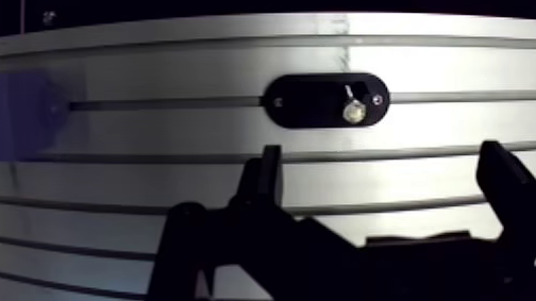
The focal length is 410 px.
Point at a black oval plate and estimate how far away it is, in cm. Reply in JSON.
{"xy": [302, 102], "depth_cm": 33.6}
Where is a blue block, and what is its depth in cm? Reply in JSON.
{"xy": [5, 112], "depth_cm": 26.7}
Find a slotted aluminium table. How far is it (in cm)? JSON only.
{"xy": [468, 64], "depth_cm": 34.8}
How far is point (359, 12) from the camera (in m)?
0.340
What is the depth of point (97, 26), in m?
0.332
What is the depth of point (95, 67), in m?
0.336
